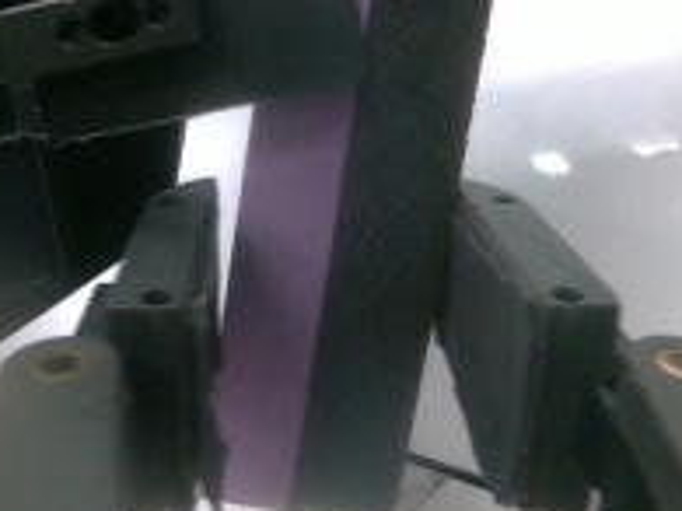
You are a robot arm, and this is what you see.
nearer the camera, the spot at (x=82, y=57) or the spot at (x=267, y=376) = the spot at (x=82, y=57)
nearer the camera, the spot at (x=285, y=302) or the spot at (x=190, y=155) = the spot at (x=285, y=302)
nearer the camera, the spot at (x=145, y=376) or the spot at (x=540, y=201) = the spot at (x=145, y=376)
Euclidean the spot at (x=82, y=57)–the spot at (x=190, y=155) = 0.240 meters
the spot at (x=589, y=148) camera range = 0.184 meters
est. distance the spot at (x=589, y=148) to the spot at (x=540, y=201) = 0.017 meters
